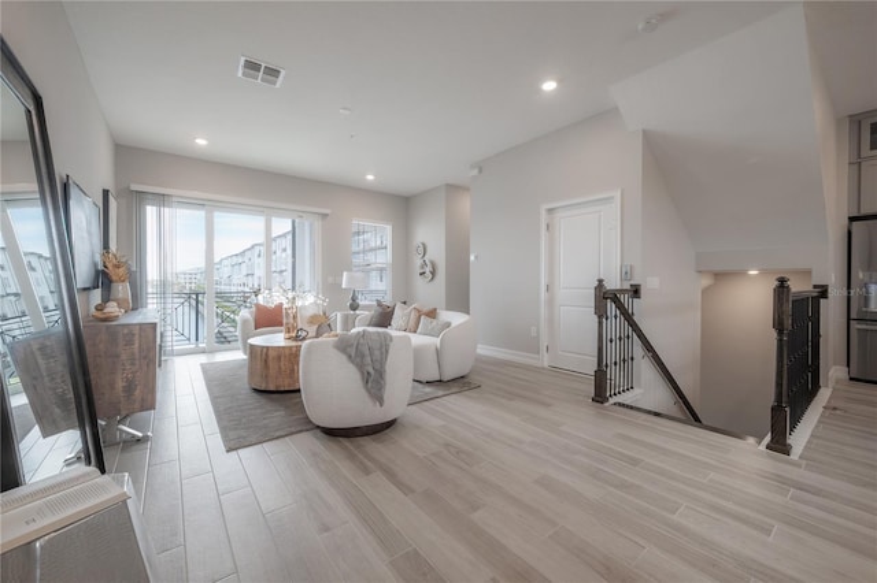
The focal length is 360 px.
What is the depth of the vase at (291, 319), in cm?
391.7
